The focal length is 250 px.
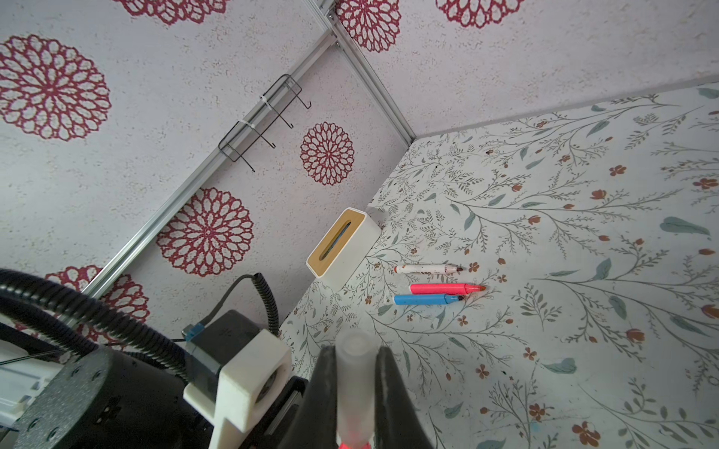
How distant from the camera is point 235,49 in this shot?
599 mm

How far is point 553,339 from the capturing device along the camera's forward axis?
26.7cm

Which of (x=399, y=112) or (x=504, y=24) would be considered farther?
(x=399, y=112)

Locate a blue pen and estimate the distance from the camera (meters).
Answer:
[427, 299], 0.388 meters

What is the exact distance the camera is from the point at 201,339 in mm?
129

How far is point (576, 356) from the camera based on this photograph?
9.72 inches

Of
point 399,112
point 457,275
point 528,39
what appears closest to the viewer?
point 457,275

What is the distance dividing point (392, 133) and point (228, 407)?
81.7cm

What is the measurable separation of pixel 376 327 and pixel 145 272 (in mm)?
540

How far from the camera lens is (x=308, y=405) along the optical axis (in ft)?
0.217

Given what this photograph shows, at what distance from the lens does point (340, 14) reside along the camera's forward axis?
0.663 m

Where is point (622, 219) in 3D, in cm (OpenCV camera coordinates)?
(30.8, 0.1, 29.0)

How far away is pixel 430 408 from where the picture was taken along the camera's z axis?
0.306 metres

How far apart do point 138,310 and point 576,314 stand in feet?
2.646

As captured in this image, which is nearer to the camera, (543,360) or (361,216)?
(543,360)

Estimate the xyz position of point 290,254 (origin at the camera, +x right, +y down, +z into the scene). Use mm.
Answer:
(-193, 99, 728)

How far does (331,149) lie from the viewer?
0.746m

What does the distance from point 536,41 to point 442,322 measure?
0.477m

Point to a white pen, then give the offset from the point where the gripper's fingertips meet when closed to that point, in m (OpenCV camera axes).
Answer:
[427, 268], offset (0.120, 0.029, 0.329)
